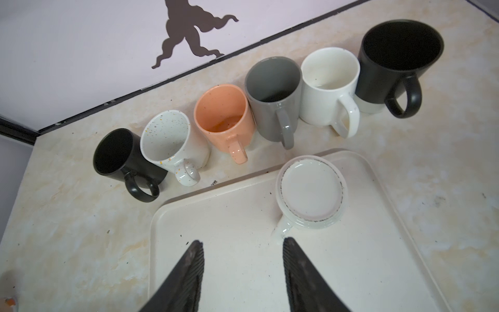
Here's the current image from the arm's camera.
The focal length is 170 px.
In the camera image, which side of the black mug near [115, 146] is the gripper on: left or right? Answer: right
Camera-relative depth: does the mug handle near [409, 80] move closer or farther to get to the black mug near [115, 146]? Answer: farther
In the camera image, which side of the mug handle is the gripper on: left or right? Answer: left
